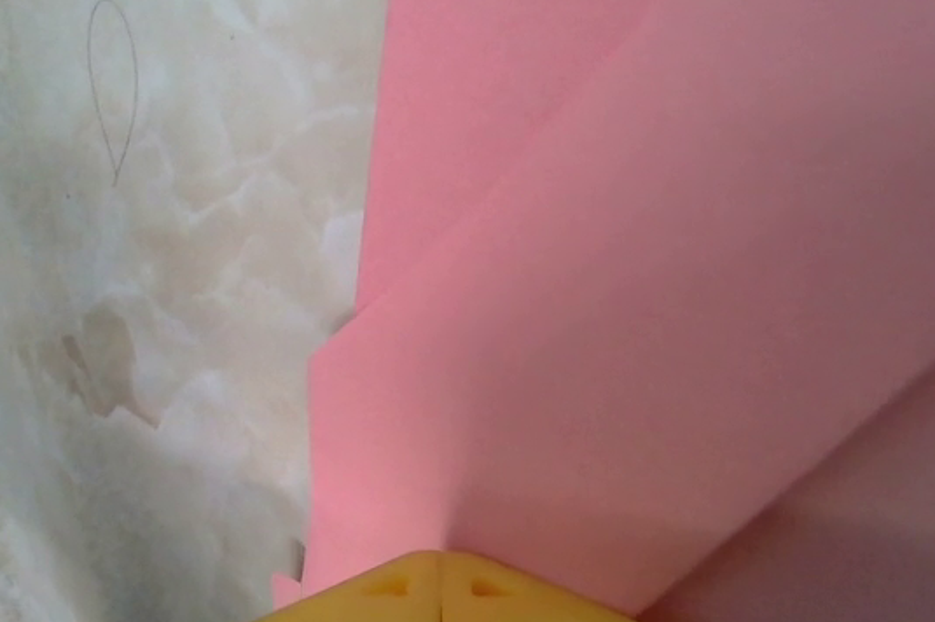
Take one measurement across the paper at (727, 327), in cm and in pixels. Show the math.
Real size ≈ 4.1 cm
Opposite edges: (533, 140), (842, 438)
Size in pixels = √((842 − 533)² + (438 − 140)²) = 429 px
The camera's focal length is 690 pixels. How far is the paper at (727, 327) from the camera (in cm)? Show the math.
Depth = focal length × real size / size in pixels = 690 × 4.1 / 429 = 6.6 cm
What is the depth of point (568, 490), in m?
0.078
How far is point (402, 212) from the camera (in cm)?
8.8
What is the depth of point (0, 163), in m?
0.172
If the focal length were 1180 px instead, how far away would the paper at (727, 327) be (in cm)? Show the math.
Depth = focal length × real size / size in pixels = 1180 × 4.1 / 429 = 11.3 cm
